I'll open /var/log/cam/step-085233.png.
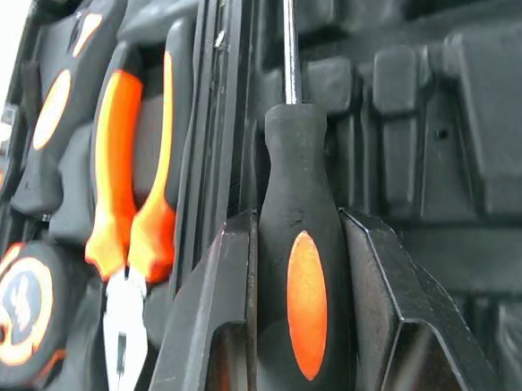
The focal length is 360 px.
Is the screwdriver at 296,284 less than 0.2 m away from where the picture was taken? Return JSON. {"result": true}
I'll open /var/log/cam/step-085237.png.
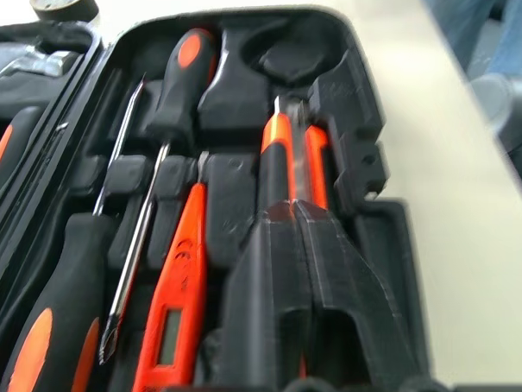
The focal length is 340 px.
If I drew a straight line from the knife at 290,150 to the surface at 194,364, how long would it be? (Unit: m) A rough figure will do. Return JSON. {"result_m": 0.08}
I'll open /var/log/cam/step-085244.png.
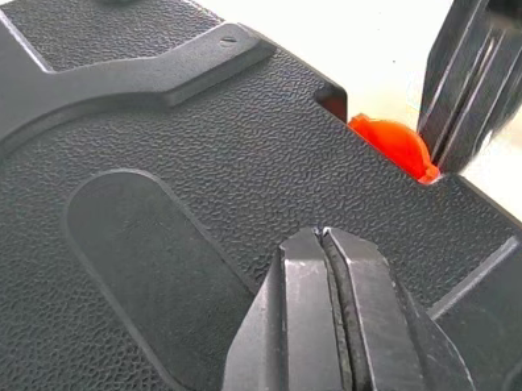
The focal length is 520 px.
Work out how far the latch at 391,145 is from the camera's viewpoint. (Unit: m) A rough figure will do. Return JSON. {"result_m": 0.14}
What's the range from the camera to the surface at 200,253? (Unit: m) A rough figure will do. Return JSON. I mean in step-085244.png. {"result_m": 0.11}
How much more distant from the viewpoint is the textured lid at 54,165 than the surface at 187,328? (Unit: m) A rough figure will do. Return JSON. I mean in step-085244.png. {"result_m": 0.03}
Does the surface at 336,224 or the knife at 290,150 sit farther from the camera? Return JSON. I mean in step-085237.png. {"result": "knife at 290,150"}
